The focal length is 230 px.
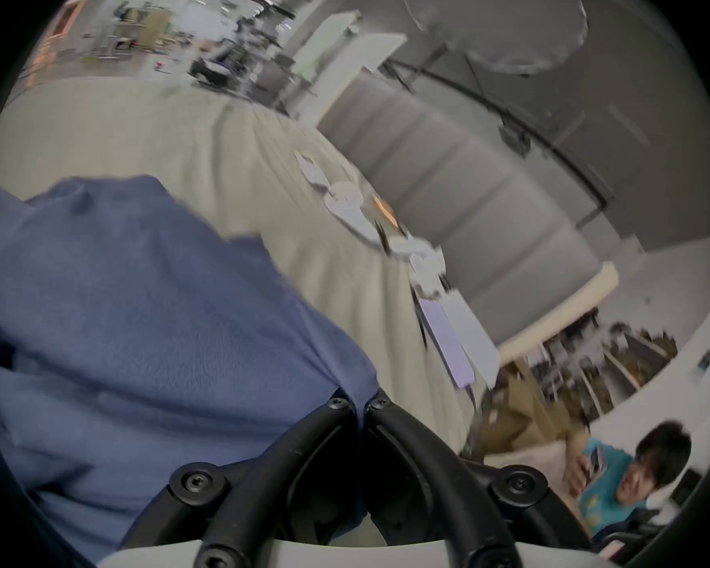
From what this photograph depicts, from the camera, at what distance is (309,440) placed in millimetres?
64

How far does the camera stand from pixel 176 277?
0.111m

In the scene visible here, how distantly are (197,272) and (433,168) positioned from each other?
542mm

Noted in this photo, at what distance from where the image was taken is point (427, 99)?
1.514 feet

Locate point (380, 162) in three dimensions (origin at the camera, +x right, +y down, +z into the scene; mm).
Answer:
(69, -331, 568)

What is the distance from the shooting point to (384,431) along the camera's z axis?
72mm

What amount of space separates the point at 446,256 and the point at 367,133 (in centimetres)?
41.7

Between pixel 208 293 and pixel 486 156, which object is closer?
pixel 208 293

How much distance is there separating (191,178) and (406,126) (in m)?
0.542

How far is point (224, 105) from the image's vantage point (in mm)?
384

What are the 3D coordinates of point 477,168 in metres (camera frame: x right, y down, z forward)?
(0.276, -0.264, 0.432)

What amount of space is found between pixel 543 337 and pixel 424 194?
0.419 m

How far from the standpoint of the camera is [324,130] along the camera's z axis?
66.1cm

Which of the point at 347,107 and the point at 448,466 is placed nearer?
the point at 448,466

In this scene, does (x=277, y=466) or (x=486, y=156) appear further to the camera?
(x=486, y=156)

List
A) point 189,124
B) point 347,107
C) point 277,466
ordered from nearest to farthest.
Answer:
point 277,466 → point 189,124 → point 347,107

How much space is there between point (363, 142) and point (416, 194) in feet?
0.780

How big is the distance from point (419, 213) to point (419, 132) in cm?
21.9

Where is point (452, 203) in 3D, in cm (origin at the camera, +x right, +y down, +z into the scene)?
(22.5, -18.8, 48.1)

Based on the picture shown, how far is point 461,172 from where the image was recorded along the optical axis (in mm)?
455

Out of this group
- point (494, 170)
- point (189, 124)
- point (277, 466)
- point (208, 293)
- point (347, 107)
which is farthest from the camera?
point (347, 107)

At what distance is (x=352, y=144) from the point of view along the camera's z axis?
1.996 feet

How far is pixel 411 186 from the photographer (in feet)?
1.746
